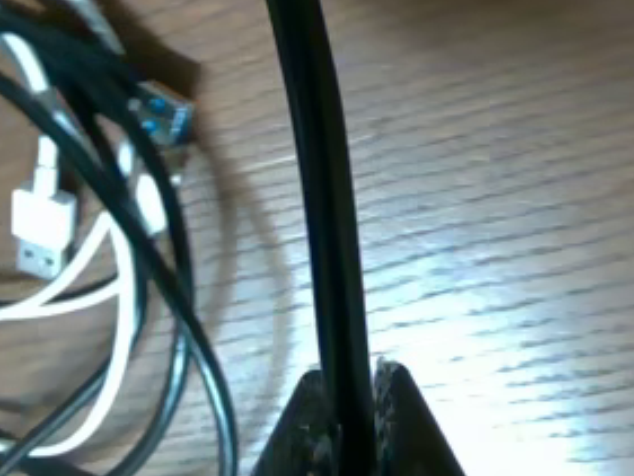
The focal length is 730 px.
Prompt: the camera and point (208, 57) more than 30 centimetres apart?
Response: No.

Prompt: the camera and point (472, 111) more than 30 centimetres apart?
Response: No.

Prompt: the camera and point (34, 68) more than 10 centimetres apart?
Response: Yes.

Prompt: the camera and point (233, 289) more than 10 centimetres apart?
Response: Yes.

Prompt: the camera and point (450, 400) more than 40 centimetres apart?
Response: No.

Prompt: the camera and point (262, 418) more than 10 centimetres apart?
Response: Yes.

